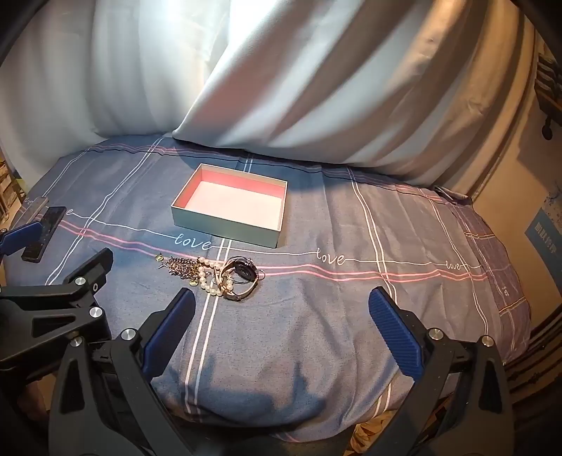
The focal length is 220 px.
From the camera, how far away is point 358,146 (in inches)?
20.76

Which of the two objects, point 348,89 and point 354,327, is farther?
point 348,89

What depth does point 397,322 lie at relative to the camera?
81 millimetres

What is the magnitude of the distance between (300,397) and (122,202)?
0.487 metres

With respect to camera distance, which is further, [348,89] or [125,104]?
[125,104]

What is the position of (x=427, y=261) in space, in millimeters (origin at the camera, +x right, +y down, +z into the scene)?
(345, 82, 417)

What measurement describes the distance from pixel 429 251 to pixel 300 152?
41.8 cm

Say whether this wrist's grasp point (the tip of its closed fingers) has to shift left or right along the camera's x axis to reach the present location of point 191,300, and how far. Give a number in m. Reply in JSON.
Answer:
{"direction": "left", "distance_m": 0.049}

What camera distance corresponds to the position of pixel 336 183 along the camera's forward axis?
0.569m

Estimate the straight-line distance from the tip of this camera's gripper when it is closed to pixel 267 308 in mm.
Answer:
188

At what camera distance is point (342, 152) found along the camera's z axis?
547 mm

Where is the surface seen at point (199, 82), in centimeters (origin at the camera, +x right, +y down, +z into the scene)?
(-21.1, -37.4, 44.1)

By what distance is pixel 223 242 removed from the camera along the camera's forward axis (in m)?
0.376

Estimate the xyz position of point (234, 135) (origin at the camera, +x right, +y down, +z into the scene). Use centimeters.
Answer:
(-11.0, -21.8, 47.7)

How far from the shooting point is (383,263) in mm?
398

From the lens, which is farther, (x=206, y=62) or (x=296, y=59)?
(x=206, y=62)

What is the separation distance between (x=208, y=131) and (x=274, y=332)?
0.456 metres

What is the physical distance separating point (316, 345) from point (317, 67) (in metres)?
0.458

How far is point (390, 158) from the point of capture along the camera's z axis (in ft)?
1.866

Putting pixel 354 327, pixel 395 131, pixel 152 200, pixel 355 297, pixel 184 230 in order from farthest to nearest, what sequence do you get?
pixel 395 131 > pixel 152 200 > pixel 184 230 > pixel 355 297 > pixel 354 327

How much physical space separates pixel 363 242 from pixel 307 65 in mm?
372

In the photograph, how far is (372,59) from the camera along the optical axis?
12.85 inches

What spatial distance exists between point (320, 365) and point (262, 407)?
95mm

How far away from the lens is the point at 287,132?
1.523 feet

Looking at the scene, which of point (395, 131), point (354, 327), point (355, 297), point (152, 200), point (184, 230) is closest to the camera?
point (354, 327)

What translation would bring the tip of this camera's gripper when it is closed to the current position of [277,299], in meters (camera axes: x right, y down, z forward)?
(-0.006, 0.072, 0.181)

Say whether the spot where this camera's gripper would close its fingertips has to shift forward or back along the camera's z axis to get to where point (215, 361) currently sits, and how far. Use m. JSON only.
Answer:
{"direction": "forward", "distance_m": 0.093}
